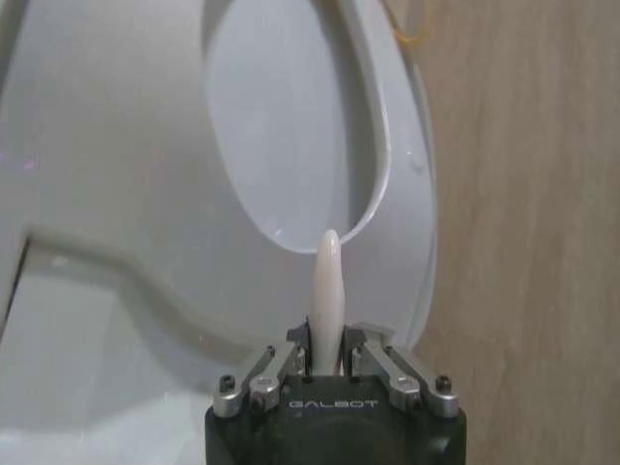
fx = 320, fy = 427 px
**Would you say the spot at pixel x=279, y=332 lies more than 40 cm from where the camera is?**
No

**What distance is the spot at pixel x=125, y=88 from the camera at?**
20.7 cm

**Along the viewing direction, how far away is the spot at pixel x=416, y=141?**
39.1 cm

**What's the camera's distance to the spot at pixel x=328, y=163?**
38.7 cm

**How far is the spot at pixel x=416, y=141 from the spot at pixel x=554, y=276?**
33.3 cm

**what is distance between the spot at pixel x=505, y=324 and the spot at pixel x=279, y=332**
46.5 cm

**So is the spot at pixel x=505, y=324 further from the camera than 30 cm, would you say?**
Yes

